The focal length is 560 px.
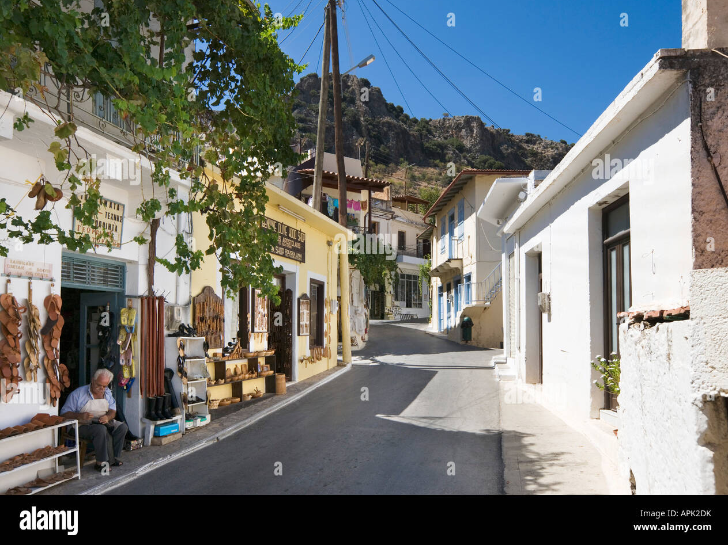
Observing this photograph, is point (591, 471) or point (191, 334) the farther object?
point (191, 334)

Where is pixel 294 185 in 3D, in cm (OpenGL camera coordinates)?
(-334, 417, -2686)

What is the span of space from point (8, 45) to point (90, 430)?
4.23 metres

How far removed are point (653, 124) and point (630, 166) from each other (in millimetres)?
626

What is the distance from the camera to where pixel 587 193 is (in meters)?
7.49

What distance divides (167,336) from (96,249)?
1755 mm

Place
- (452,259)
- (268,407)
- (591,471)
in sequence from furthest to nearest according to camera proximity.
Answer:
(452,259), (268,407), (591,471)

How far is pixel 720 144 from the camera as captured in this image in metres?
4.43

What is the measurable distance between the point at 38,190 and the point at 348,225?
2695 cm

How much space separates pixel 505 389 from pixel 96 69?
10466 mm

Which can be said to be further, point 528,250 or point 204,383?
point 528,250

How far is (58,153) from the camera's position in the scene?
4.11 metres

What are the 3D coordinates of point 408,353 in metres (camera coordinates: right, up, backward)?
(1.62, -2.93, -20.20)

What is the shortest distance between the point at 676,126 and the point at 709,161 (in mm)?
492

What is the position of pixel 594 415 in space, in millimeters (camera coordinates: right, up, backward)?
(3082, -1918, -7495)

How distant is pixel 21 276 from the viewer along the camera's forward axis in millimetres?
5810

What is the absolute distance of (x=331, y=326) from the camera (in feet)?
56.7

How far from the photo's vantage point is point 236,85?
6192mm

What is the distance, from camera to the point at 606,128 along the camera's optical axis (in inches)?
233

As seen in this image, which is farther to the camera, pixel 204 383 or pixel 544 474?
pixel 204 383

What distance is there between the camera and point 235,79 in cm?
619

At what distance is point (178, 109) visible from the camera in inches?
180

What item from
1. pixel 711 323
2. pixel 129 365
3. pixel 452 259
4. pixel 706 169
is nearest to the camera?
pixel 711 323
